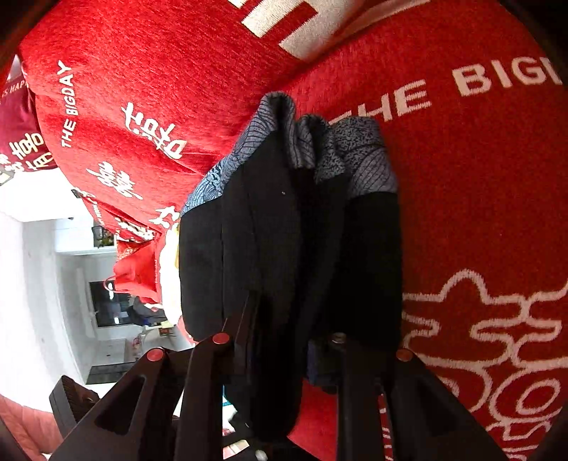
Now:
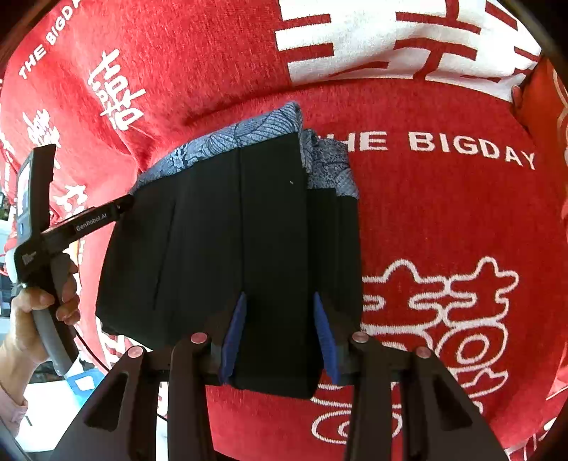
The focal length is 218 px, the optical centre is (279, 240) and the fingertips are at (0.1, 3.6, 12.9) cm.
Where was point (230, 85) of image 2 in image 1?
[241, 89]
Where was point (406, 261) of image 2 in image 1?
[471, 273]
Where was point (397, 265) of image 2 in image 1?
[458, 279]
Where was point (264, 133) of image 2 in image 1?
[250, 144]
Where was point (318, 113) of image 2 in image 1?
[343, 82]
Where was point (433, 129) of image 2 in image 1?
[481, 57]
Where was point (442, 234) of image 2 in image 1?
[518, 227]
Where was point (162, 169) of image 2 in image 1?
[204, 194]
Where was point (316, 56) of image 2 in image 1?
[301, 23]
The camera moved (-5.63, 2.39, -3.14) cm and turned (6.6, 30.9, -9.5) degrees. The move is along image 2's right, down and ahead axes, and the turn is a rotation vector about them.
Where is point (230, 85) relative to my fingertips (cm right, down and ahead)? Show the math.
Same point in image 1: (241, 89)
Lens distortion: too large to triangulate
Estimated depth ≈ 20.2 cm
Right of the camera ≈ -5.7 cm
Down from the camera ≈ -18.1 cm
From the fingertips = (right, down, depth) - fingertips = (-5.7, -18.1, 20.2) - (0.1, 3.6, 12.9) = (-5.8, -21.7, 7.3) cm
Between the fingers? no
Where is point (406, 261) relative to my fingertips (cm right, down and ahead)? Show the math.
Same point in image 1: (471, 273)
Lens distortion: too large to triangulate
Estimated depth ≈ 14.5 cm
Right of the camera ≈ 9.7 cm
Down from the camera ≈ 1.6 cm
From the fingertips = (right, down, depth) - fingertips = (9.7, 1.6, 14.5) - (0.1, 3.6, 12.9) = (9.6, -2.0, 1.6) cm
Between the fingers? no
